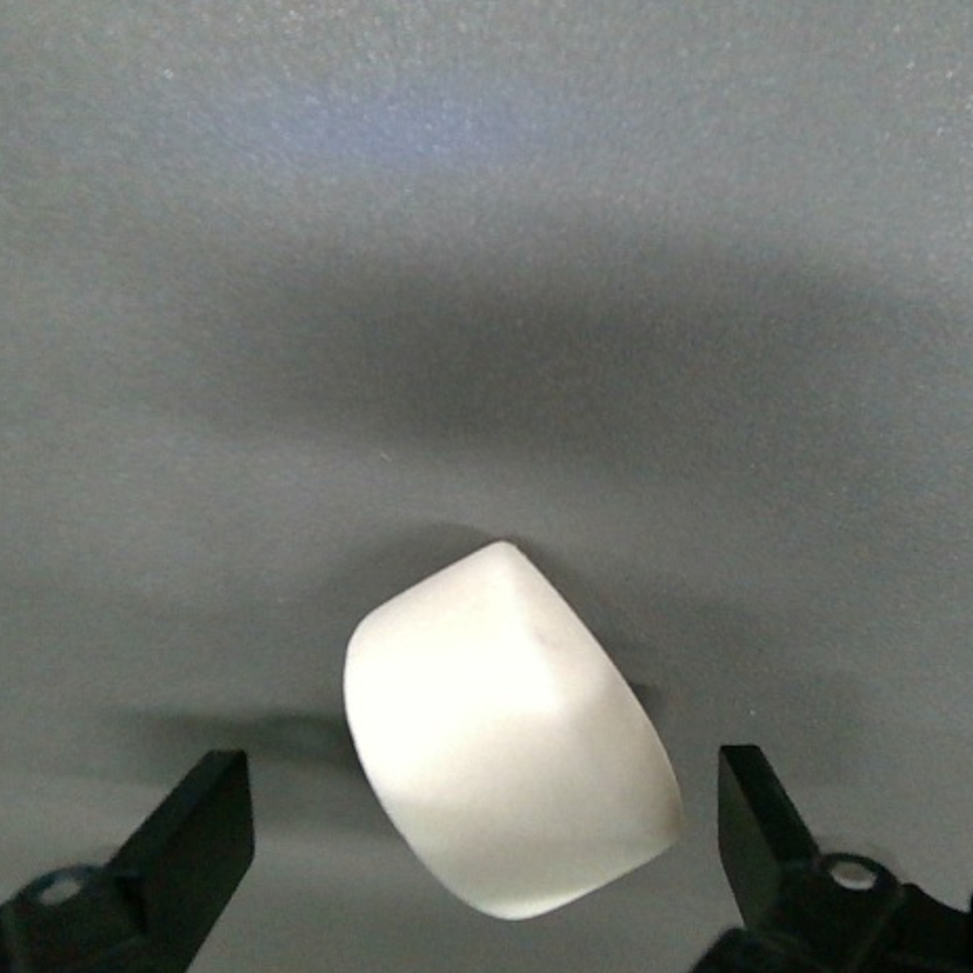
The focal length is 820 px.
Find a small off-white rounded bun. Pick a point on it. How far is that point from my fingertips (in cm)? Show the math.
Where the fingertips would meet: at (488, 802), depth ≈ 16.4 cm
Small off-white rounded bun: at (506, 738), depth ≈ 12.6 cm
Forward = object depth - fingertip depth = 12.6 - 16.4 = -3.8 cm
Right of the fingertips ≈ 0.5 cm
Down from the fingertips ≈ -2.5 cm
Total distance = √(forward² + right² + down²) = √((-3.8)² + 0.5² + (-2.5)²) = 4.6 cm
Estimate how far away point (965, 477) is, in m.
0.142
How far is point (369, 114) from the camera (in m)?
0.115
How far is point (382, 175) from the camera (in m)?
0.118
